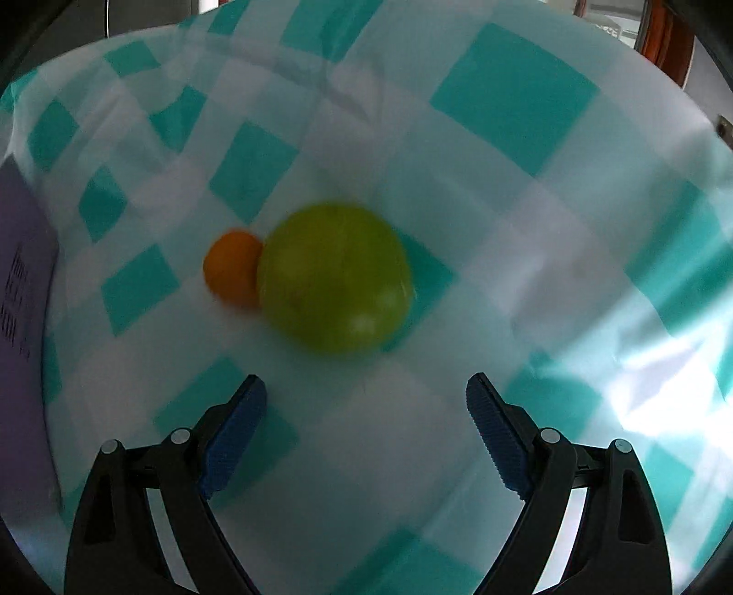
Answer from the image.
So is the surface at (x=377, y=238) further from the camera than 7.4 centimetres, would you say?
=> Yes.
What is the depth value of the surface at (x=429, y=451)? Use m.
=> 0.120 metres.
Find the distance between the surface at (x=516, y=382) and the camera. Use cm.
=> 13.6 centimetres.
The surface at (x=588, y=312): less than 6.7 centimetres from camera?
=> No.
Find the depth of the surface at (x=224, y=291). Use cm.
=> 12.5 centimetres.
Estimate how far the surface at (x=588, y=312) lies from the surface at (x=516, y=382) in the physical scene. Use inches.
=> 2.2 inches.
